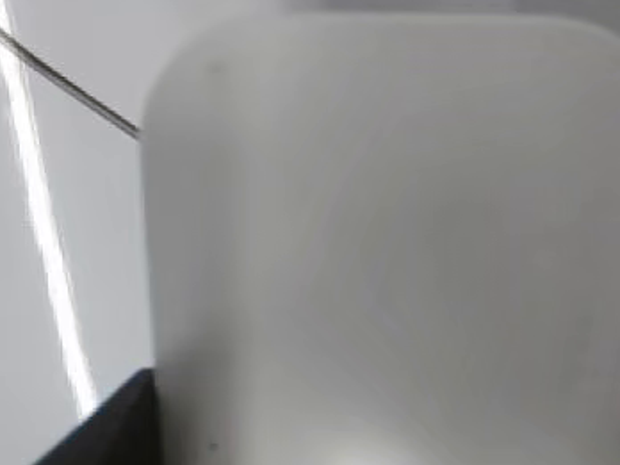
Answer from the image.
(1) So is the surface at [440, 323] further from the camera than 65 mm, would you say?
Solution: yes
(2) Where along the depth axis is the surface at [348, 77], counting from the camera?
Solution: 97 mm
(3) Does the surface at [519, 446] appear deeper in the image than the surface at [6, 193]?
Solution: no
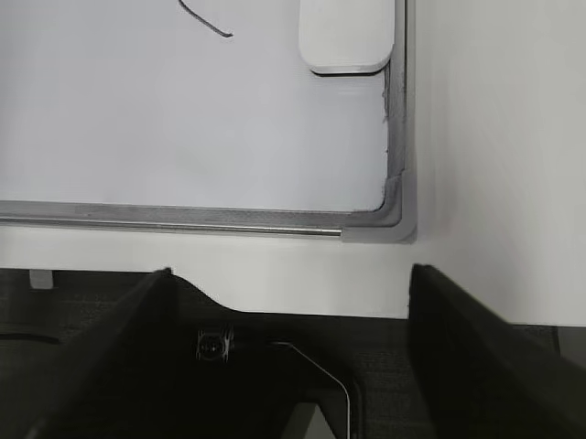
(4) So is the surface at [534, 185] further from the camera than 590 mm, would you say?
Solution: no
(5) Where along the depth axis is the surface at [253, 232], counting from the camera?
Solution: 308 mm
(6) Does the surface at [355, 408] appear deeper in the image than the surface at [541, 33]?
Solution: yes
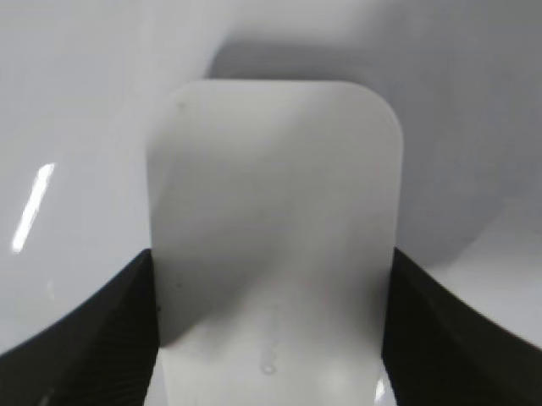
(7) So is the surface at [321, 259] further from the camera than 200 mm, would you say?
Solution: no
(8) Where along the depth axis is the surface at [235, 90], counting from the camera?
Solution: 95 mm
